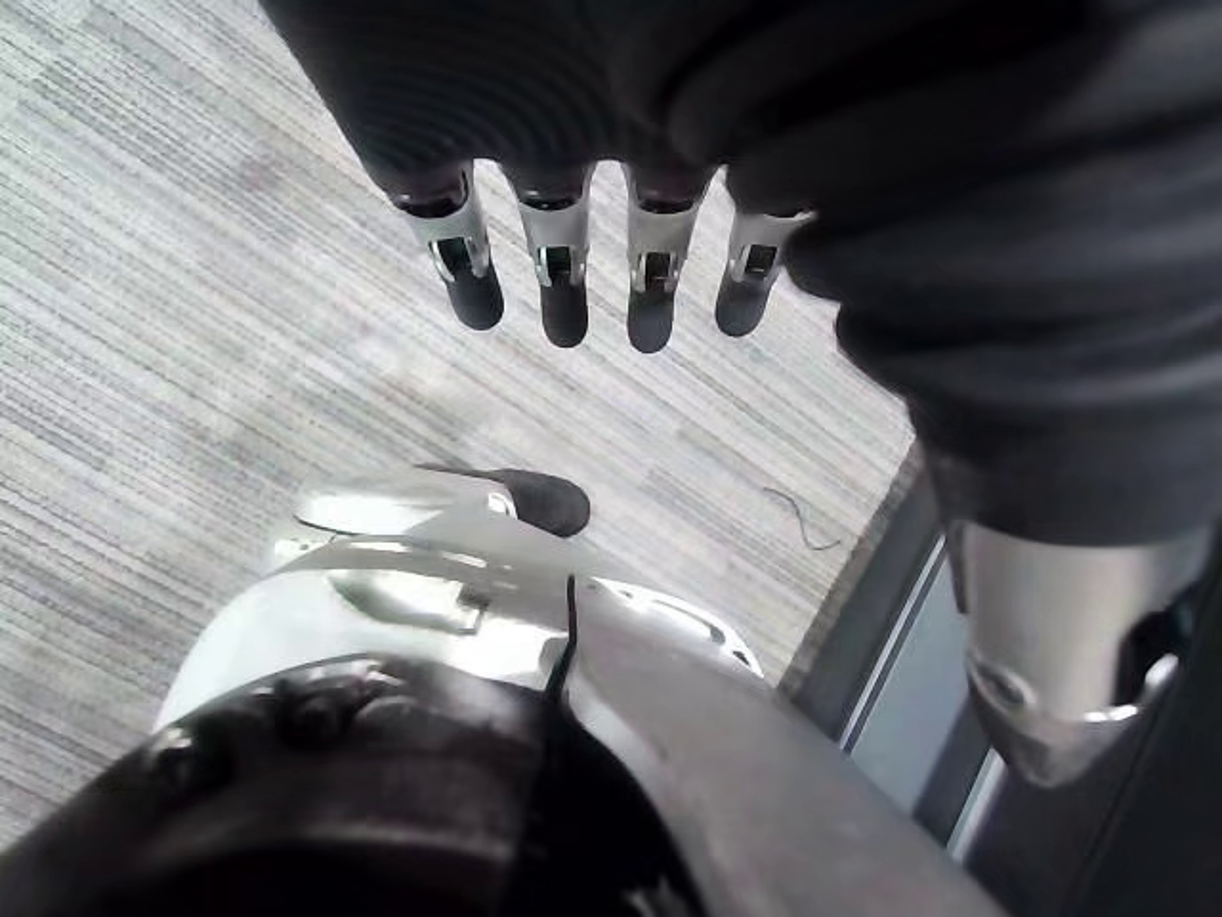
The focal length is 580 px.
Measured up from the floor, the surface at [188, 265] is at 0.0 cm.
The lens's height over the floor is 58.4 cm.
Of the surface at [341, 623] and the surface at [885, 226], the surface at [885, 226] is higher.
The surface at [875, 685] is 10.8 cm above the floor.
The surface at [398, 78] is 50.4 cm above the floor.
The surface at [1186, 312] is 54.4 cm above the floor.
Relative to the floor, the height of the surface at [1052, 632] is 52.1 cm.
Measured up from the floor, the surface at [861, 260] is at 52.9 cm.
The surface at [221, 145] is 0.0 cm above the floor.
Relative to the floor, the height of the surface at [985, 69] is 54.6 cm.
